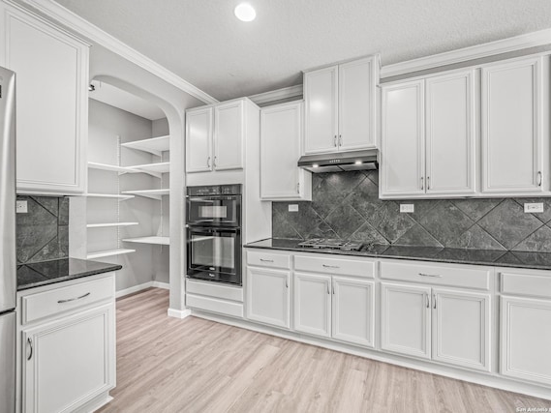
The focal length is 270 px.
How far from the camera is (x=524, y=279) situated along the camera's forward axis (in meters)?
1.76

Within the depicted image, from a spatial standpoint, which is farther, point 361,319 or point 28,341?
point 361,319

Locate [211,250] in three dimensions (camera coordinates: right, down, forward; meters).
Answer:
(-0.71, 0.50, 3.05)

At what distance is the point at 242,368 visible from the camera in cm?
223

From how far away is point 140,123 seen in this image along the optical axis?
14.5 feet

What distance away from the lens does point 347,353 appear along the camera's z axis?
7.86 feet

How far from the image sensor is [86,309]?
1.72 m

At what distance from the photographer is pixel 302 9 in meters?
1.97

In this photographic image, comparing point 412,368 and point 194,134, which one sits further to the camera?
point 194,134

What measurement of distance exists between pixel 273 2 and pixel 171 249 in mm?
2702

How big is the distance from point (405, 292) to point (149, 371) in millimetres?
2144

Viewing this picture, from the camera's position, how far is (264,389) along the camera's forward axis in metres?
1.96

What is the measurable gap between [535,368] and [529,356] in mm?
78

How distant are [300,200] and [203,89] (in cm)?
183

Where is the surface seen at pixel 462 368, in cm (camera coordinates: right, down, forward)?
(141, 123, 195)

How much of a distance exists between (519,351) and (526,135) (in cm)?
160

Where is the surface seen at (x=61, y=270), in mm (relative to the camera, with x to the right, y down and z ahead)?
(-1335, 400, 1757)

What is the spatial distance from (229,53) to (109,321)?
7.95ft

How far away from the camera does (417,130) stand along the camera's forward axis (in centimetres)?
236

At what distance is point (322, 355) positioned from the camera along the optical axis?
7.82 ft

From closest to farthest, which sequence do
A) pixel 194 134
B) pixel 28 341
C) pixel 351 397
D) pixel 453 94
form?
pixel 28 341 < pixel 351 397 < pixel 453 94 < pixel 194 134

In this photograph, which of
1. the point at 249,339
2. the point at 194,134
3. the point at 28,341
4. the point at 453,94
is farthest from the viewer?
the point at 194,134
